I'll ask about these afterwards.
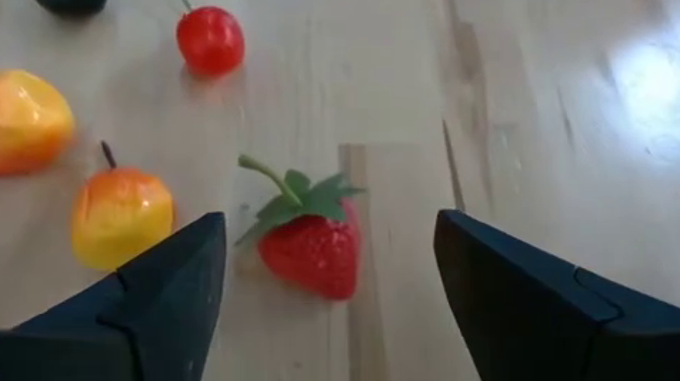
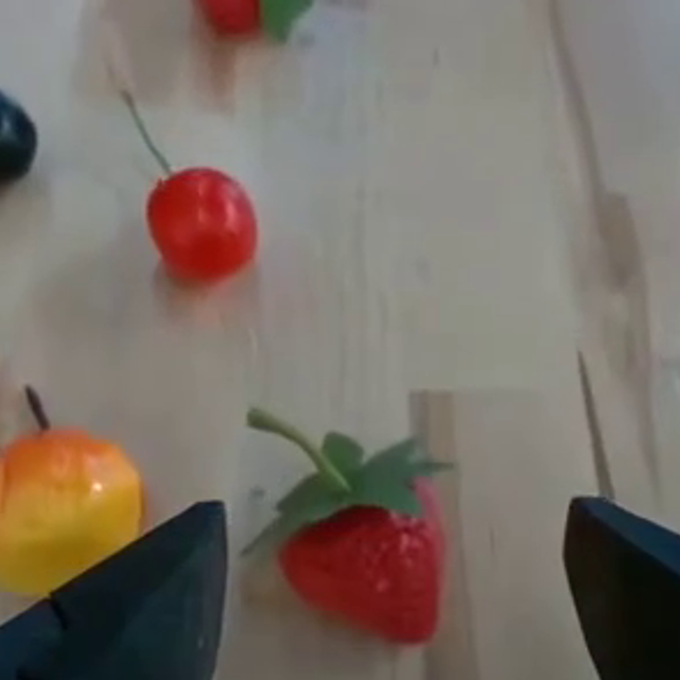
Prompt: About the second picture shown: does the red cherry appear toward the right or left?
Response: left

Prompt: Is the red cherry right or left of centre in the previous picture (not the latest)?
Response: left

